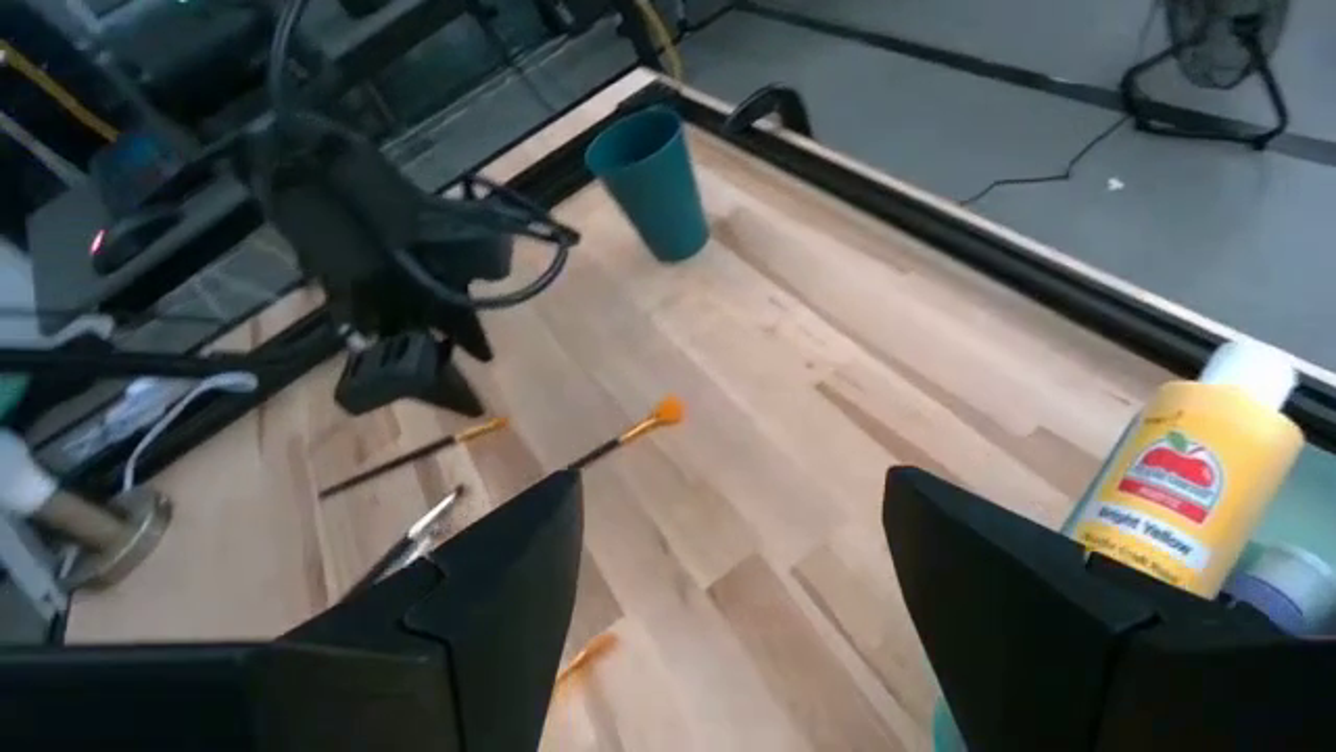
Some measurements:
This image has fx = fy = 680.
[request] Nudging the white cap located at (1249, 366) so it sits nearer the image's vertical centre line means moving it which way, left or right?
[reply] Left.
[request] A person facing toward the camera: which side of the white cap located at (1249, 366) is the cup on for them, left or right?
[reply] Right.
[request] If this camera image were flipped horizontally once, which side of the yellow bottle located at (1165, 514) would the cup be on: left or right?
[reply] Right.
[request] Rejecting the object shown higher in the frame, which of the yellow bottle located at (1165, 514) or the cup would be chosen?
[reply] The yellow bottle.
